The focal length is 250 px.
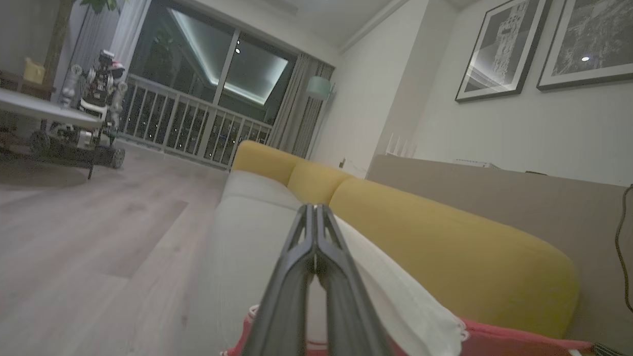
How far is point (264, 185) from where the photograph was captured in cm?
200.9

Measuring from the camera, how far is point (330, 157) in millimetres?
2792

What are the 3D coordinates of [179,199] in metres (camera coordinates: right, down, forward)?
(-1.174, 0.181, 2.097)

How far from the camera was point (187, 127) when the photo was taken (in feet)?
11.411

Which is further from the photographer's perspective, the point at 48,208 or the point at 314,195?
the point at 314,195

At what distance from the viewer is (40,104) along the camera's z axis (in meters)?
1.419

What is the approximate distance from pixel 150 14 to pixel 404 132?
3630 millimetres

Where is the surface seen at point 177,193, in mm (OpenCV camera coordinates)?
(-1278, 138, 2252)

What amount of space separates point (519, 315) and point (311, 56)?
3.800 meters

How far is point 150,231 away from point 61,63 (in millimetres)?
2377

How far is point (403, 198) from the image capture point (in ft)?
3.433

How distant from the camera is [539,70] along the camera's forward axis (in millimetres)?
1235

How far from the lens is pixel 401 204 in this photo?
1.012 m

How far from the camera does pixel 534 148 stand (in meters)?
1.145

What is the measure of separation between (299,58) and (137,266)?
347.3 centimetres

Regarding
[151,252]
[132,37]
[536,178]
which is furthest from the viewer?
[132,37]

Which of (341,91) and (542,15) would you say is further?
(341,91)

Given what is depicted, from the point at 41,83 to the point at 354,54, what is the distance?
10.255 ft

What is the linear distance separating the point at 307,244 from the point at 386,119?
1.981 meters

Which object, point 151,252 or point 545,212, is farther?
point 151,252

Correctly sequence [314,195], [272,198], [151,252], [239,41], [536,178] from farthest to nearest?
[239,41] > [314,195] > [272,198] > [151,252] > [536,178]

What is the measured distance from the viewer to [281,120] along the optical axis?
3.676 meters

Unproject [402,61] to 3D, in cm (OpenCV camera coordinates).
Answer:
(67.3, -91.4, 199.2)
